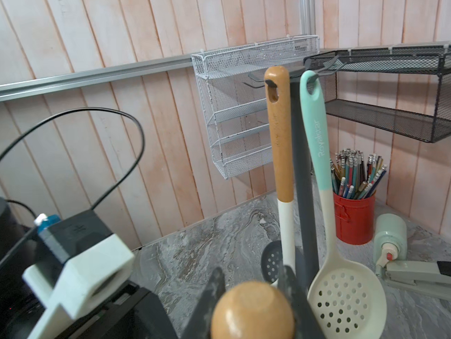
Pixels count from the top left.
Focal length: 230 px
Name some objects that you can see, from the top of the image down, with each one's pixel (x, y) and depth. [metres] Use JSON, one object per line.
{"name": "wooden handled utensil", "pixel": [277, 78], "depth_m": 0.195}
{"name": "light green bottle", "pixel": [390, 242], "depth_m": 0.447}

